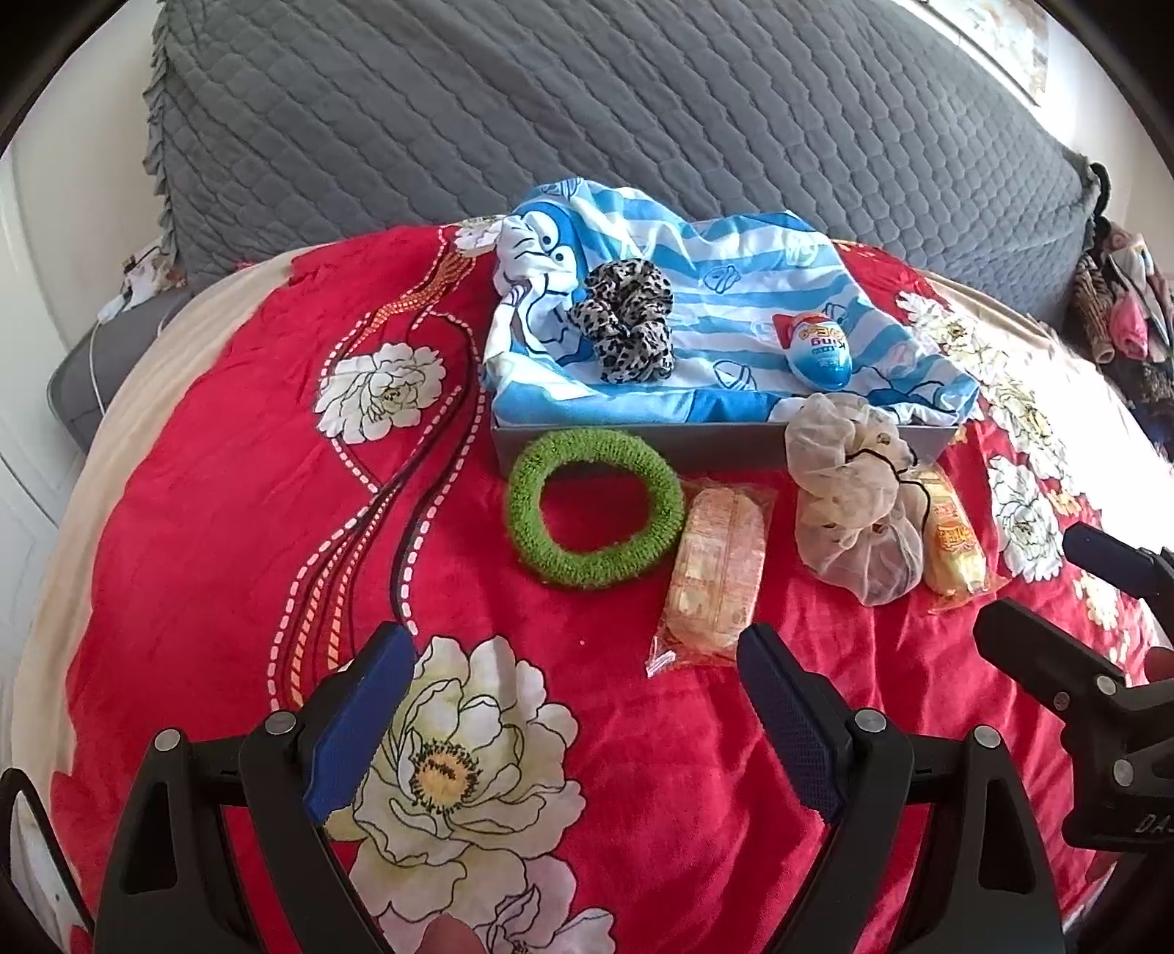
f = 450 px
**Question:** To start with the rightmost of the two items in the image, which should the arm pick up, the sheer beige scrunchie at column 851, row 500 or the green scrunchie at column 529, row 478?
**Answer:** The sheer beige scrunchie.

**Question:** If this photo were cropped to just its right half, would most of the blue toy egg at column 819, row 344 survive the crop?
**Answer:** Yes.

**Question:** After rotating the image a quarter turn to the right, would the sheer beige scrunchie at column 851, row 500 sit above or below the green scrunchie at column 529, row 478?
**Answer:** Below.

